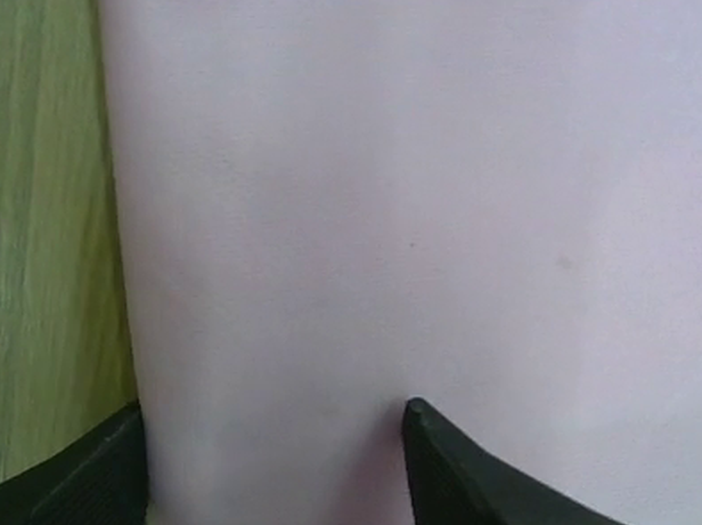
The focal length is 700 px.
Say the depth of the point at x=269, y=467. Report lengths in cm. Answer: About 14.7 cm from the camera.
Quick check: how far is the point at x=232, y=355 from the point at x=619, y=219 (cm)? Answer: My estimate is 9.0 cm.
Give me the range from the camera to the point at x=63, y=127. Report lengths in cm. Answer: 13.8 cm.
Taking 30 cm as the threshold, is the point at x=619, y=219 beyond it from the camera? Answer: no
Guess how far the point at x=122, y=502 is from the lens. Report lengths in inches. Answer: The depth is 4.5 in.
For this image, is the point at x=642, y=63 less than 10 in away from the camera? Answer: yes
